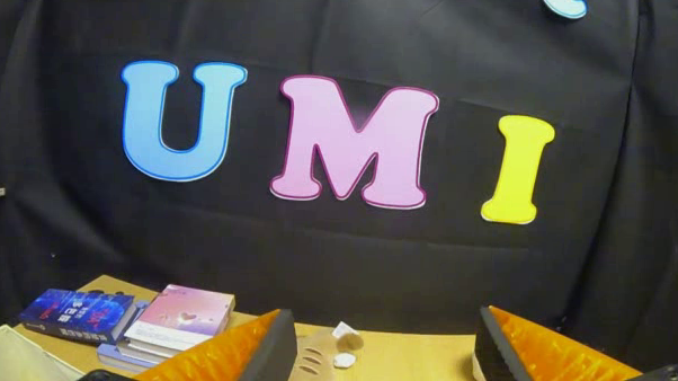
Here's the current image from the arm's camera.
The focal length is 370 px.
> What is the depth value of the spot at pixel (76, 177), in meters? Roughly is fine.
0.89 meters from the camera.
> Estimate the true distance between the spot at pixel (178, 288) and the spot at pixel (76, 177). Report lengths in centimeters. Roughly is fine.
It's about 52 centimeters.
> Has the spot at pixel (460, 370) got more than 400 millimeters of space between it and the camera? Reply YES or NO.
YES
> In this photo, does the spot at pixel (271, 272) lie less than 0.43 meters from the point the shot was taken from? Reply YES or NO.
NO
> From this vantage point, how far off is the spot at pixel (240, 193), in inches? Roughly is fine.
Estimated at 35 inches.
